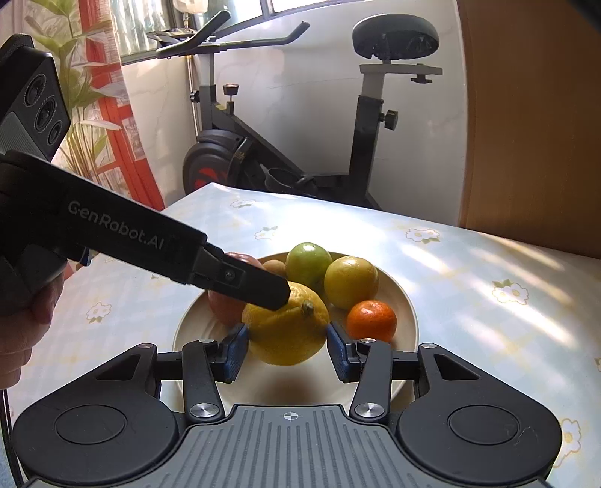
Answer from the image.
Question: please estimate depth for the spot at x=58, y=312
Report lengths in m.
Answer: The spot at x=58, y=312 sits about 0.334 meters away.

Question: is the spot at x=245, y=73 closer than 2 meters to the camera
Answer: Yes.

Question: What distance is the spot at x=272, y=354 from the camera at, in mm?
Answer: It's 136 millimeters away.

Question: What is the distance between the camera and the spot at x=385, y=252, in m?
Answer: Looks like 0.325 meters.

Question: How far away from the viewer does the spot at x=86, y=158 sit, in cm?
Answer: 63.2 centimeters or so.

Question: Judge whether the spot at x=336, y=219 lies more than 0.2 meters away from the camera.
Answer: Yes.

